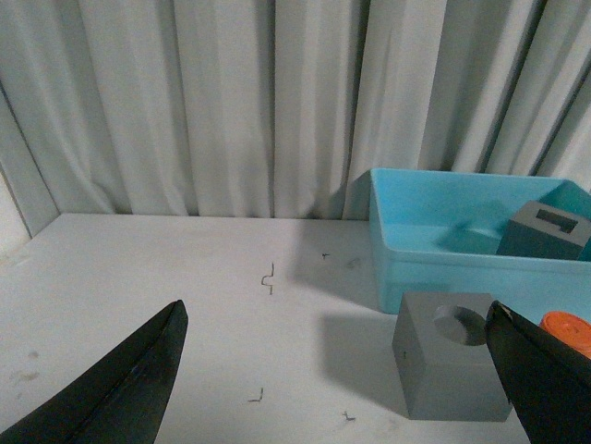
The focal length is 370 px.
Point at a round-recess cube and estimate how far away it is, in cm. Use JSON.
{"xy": [450, 353], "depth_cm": 30.9}
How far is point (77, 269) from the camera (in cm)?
53.0
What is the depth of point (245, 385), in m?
0.375
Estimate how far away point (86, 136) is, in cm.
57.6
